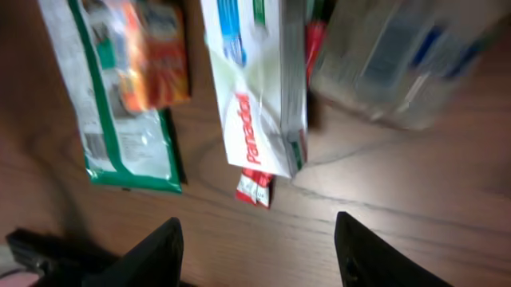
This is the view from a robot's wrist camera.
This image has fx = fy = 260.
What is the Euclidean distance from the gripper fingertips to the green pack?
Answer:
20.9 cm
